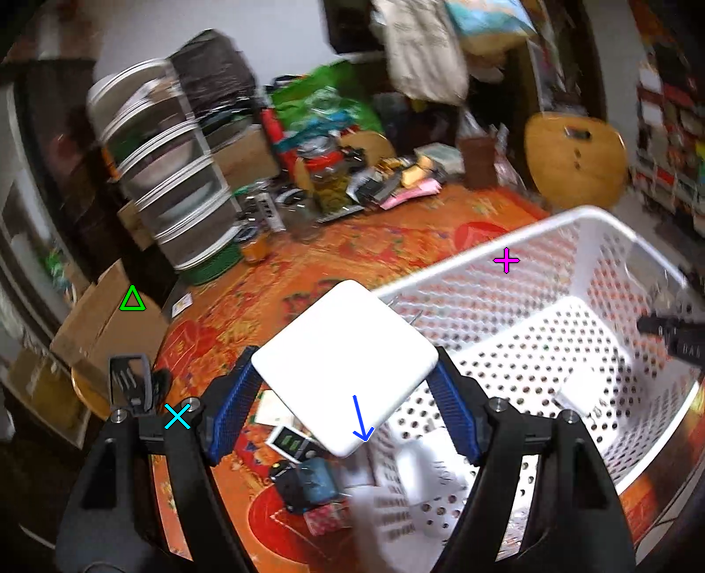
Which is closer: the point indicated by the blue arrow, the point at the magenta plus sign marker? point indicated by the blue arrow
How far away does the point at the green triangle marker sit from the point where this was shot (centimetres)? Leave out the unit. 45.5
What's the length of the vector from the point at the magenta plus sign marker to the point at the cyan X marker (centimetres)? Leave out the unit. 26.2
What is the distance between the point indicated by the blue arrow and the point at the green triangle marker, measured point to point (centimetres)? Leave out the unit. 59.6
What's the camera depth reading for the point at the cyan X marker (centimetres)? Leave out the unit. 6.4
